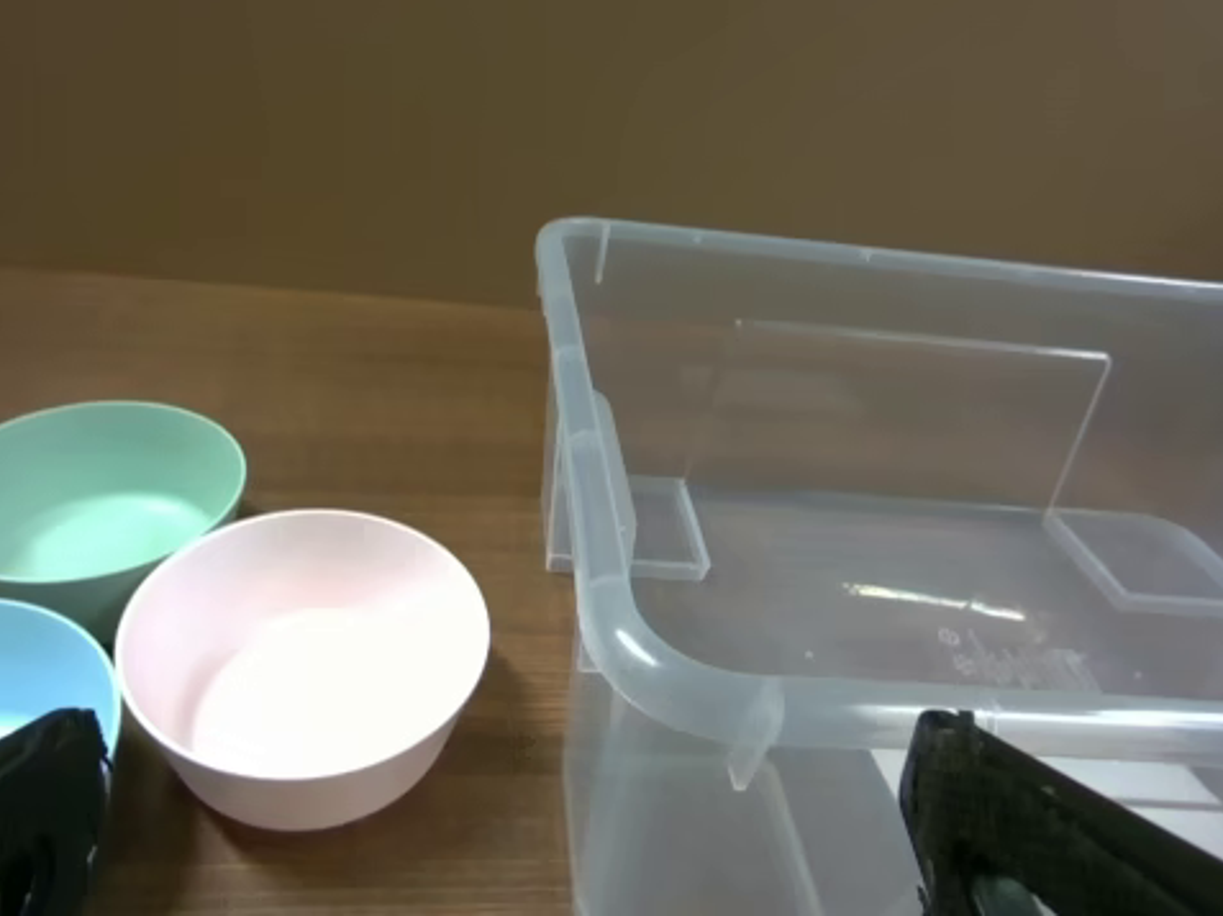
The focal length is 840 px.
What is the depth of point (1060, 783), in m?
0.073
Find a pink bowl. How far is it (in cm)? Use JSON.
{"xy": [306, 632], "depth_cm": 32.2}
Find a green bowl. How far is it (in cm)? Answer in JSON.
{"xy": [73, 496], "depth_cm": 37.2}
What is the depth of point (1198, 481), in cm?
42.7
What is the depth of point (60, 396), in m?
0.454
